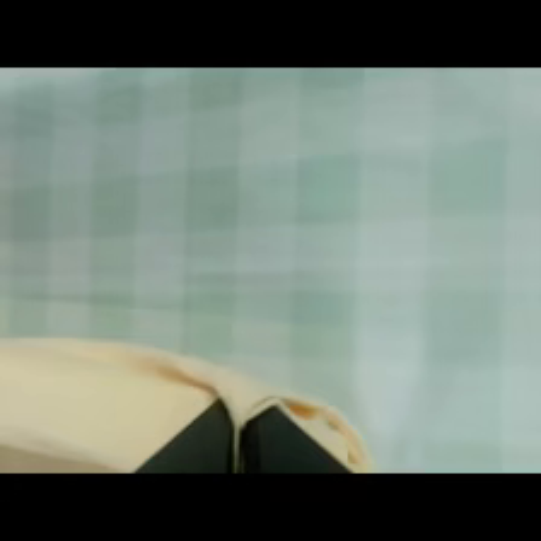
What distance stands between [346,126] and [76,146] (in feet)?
0.697

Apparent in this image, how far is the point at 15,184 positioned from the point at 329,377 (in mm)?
300

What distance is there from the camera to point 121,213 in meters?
0.415

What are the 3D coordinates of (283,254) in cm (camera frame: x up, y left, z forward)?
(3.0, -3.2, 36.4)

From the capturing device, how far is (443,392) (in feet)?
1.054

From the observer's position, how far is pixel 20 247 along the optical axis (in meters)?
0.452

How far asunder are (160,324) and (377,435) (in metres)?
0.167

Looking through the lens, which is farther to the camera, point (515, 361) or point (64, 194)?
point (64, 194)

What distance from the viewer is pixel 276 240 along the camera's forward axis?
14.42 inches

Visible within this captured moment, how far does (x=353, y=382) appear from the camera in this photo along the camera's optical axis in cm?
34.2

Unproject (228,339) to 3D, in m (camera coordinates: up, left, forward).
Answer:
(-0.026, 0.005, 0.377)

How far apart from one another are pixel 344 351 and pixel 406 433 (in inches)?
2.38

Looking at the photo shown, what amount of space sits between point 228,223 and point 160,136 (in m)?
0.086

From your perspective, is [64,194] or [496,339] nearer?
[496,339]

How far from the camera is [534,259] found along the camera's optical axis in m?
0.306

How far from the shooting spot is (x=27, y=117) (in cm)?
45.3

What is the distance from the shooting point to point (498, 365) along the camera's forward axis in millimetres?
310

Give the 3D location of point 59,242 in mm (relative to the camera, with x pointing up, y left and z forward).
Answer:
(46, 139, 437)

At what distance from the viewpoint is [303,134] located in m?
0.362

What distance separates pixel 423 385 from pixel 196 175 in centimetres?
20.7
